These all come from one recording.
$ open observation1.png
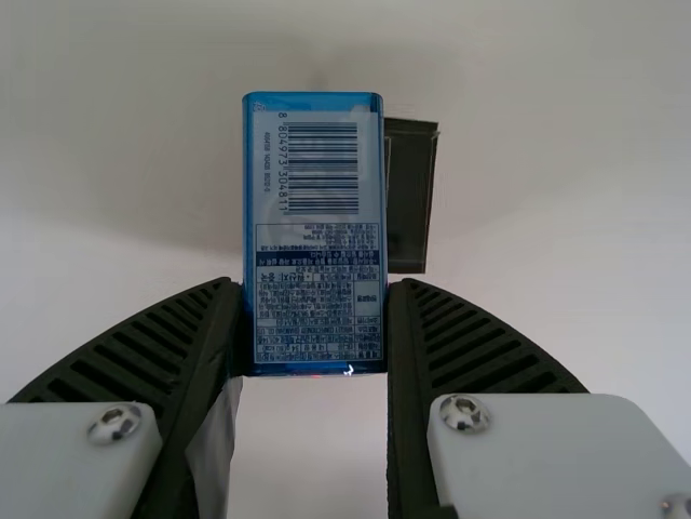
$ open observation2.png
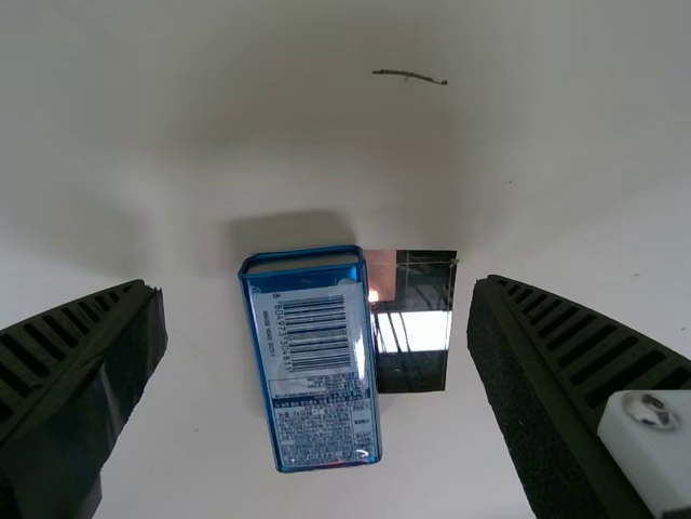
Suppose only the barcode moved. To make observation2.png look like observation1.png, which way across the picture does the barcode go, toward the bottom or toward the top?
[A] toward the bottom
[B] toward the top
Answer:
[B] toward the top
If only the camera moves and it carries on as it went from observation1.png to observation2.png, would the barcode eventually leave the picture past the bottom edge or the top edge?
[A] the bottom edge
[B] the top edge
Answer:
[A] the bottom edge
